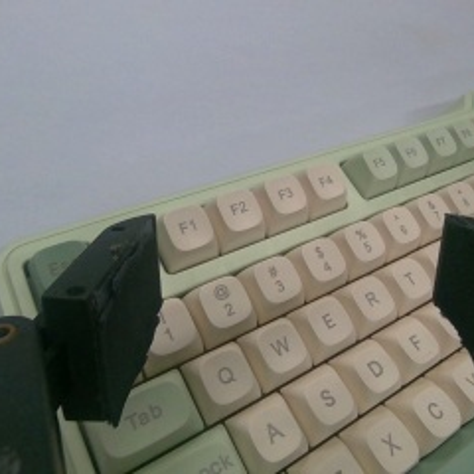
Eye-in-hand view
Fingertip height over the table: 62 millimeters.
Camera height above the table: 151 millimeters.
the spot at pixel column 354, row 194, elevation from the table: 30 millimeters.
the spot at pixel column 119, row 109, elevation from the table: 0 millimeters.
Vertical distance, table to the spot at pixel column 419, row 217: 35 millimeters.
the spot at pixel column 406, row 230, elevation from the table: 36 millimeters.
